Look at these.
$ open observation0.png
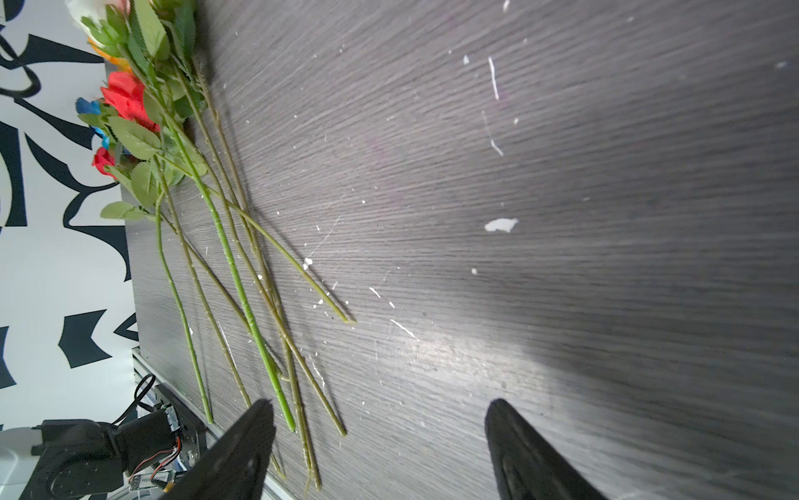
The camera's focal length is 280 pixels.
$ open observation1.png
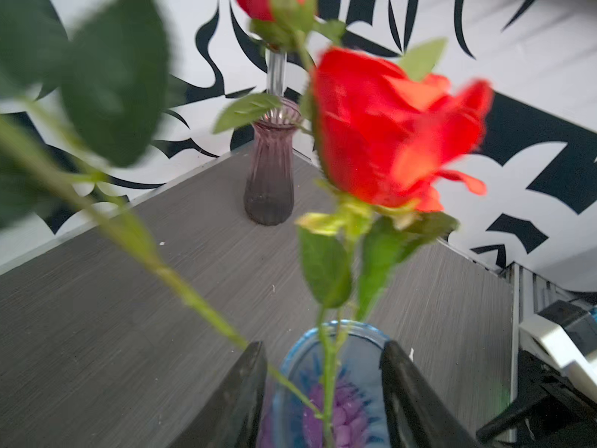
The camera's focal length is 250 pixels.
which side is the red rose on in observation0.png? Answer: Left
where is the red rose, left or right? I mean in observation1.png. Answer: Right
